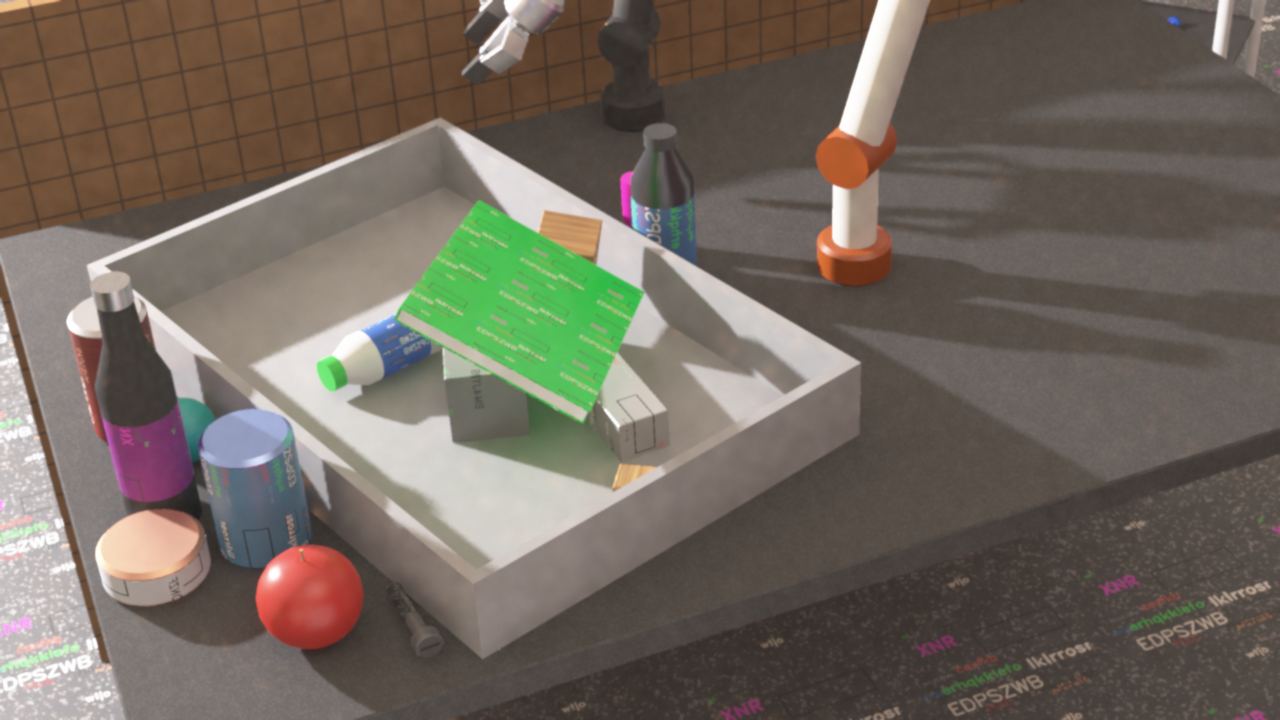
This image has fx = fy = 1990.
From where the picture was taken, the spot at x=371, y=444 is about 171 centimeters away.
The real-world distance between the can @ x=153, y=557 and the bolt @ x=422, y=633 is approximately 23 centimeters.
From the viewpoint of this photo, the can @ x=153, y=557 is 155 centimeters away.
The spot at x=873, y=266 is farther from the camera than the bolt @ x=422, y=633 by 38 centimeters.
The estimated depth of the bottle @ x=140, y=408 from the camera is 155 centimeters.
